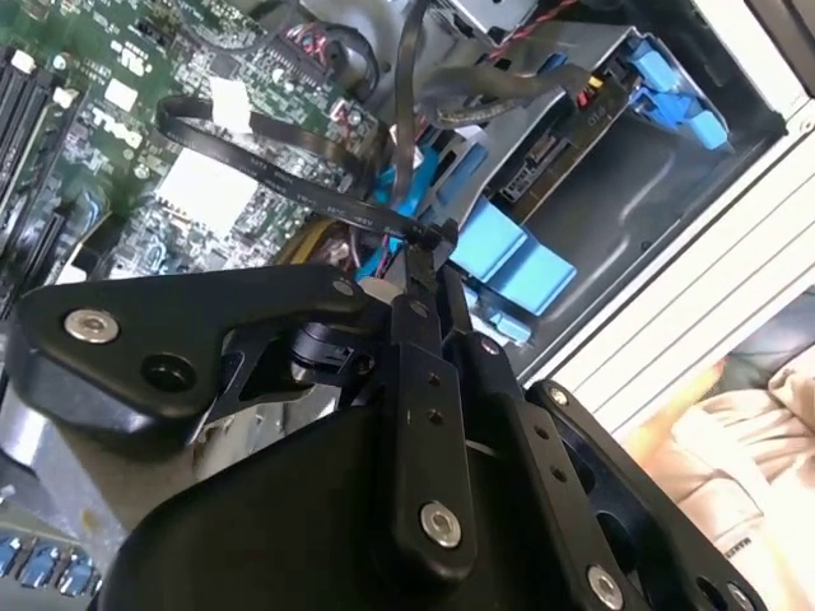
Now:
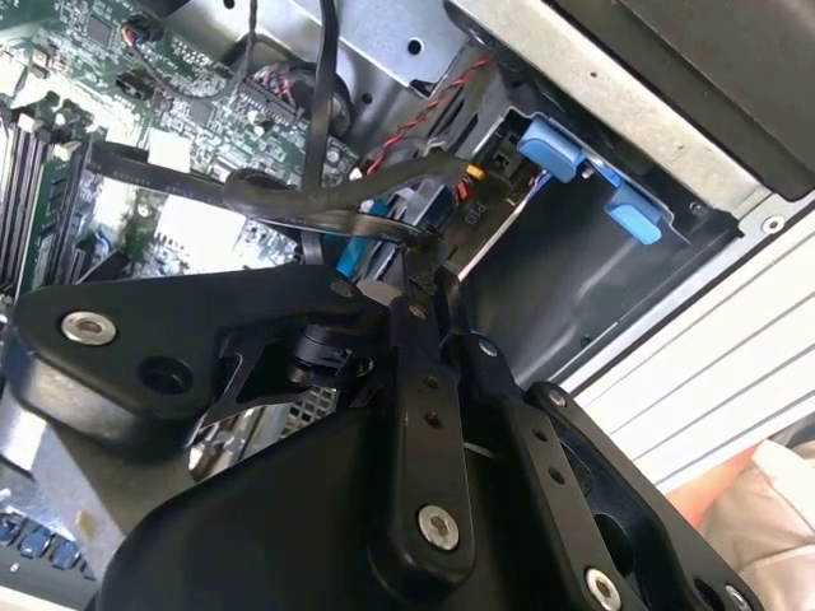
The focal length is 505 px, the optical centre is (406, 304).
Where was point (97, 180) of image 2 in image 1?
[88, 136]
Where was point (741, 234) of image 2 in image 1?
[787, 133]
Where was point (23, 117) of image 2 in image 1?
[19, 55]
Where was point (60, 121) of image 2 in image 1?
[59, 65]
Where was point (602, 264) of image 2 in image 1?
[638, 190]
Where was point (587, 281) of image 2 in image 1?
[629, 204]
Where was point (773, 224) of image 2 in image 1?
[808, 124]
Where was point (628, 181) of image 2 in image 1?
[699, 95]
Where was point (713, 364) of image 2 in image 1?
[652, 320]
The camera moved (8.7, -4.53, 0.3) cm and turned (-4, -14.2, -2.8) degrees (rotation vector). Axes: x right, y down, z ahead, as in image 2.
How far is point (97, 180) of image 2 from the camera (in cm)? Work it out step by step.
In image 1: (88, 136)
Lens distortion: small
Without the rotation = (88, 136) rotated by (4, 14.2, 2.8) degrees = (245, 106)
Disparity in x = 245 − 97 = 148 px
Pixels from centre = 245 − 406 = -161 px
Depth = (focal length × move right − pixels from centre × move ahead) / disparity = (505 × 8.7 − (-161) × 0.3) / 148 = (4393.5 − (-48.3)) / 148 = 4441.8 / 148 = 30.0 cm
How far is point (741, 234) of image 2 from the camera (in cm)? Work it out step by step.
In image 1: (787, 133)
Lens distortion: small
Without the rotation = (787, 133) rotated by (4, 14.2, 2.8) degrees = (1066, 66)
Disparity in x = 1066 − 741 = 325 px
Pixels from centre = 1066 − 406 = 660 px
Depth = (focal length × move right − pixels from centre × move ahead) / disparity = (505 × 8.7 − 660 × 0.3) / 325 = (4393.5 − 198) / 325 = 4195.5 / 325 = 12.9 cm
